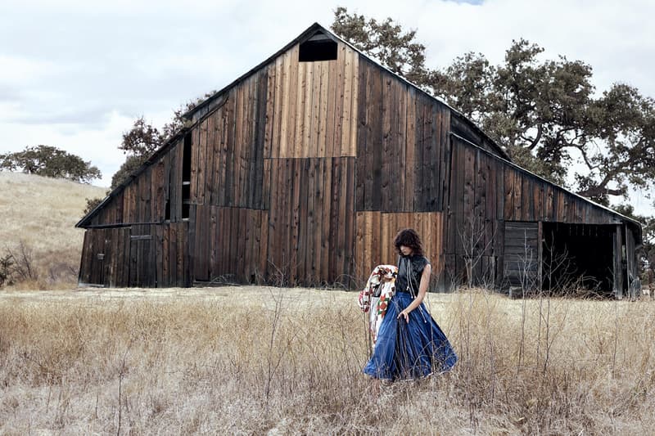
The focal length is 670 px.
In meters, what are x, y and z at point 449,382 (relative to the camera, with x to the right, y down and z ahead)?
(1.15, 1.54, 6.23)

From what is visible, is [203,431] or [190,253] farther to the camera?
[190,253]

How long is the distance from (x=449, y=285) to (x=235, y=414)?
37.7ft

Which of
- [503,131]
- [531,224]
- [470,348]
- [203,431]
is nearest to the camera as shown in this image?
[203,431]

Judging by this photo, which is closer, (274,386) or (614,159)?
(274,386)

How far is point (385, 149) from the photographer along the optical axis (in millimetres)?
17547

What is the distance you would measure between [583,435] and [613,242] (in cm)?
1240

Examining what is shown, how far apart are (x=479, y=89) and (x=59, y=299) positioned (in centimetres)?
2540

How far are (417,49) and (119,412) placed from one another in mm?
30993

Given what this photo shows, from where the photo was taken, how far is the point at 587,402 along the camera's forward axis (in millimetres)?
5965

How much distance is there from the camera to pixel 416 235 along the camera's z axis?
6.34m

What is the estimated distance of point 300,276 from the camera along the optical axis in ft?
58.7

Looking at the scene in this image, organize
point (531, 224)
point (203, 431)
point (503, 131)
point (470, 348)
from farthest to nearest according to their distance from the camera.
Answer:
point (503, 131), point (531, 224), point (470, 348), point (203, 431)

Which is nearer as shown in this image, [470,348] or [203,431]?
[203,431]

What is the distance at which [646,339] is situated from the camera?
24.0 ft

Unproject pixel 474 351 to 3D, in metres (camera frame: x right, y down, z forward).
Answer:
(1.51, 1.37, 6.82)

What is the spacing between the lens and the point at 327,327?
27.7 feet

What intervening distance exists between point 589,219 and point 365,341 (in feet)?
35.3

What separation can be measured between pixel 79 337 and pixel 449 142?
35.9 ft

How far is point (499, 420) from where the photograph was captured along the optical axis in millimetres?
5746

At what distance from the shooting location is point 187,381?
6.98 metres

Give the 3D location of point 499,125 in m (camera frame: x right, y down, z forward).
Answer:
(8.08, -4.36, 31.33)

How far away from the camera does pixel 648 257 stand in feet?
92.6
